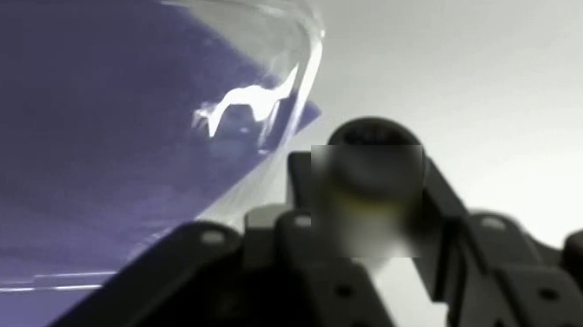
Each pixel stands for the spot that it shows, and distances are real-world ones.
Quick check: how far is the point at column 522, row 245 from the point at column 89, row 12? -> About 16.4 cm.
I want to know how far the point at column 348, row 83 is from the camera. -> About 24.3 cm.
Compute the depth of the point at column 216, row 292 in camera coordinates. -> About 11.2 cm.
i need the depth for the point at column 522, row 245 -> About 12.5 cm.
